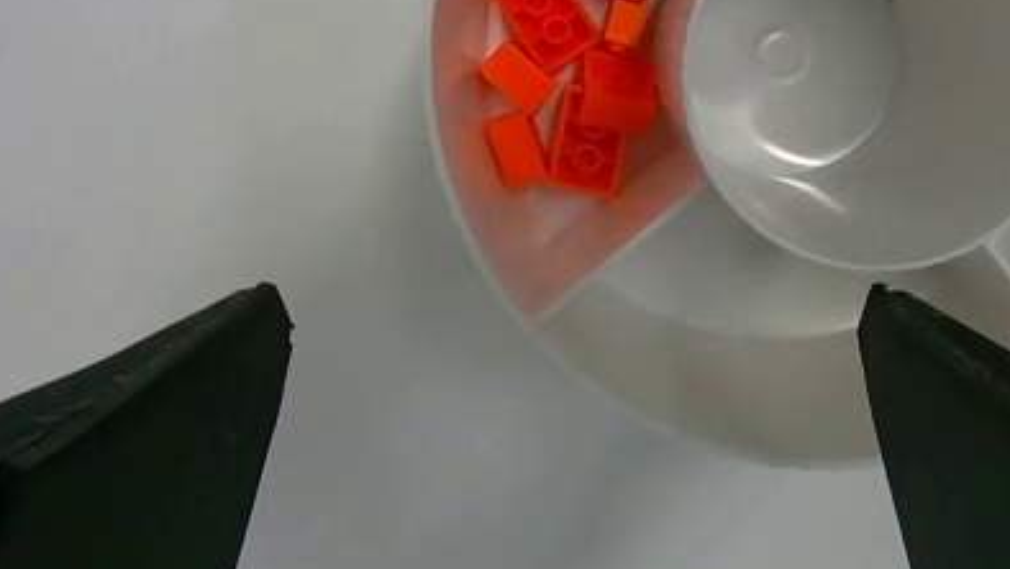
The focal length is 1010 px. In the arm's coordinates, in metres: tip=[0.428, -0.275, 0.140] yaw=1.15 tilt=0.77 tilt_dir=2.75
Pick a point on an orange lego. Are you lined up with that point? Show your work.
Orange lego: at (511, 73)
Where the gripper would land if lowered vertically: (586, 255)
Gap right in the picture ≈ -0.016 m
Gap up in the picture ≈ 0.037 m
Picture right, in the arm's axes = (cos(yaw), sin(yaw)) = (cos(1.15), sin(1.15)) = (0.408, 0.913)
Picture up, in the arm's axes = (-sin(yaw), cos(yaw)) = (-0.913, 0.408)
Move = gap right × picture right + gap up × picture up = -0.016 × (0.408, 0.913) + 0.037 × (-0.913, 0.408) = (-0.040, 0.000) m
New position = tip + move = (0.428, -0.275) + (-0.040, 0.000) = (0.388, -0.275) m
Length of the move = √((-0.040)² + 0.000²) = 0.040 m
Lined up (within 0.02 m)? 0.040 ≥ 0.02, so no
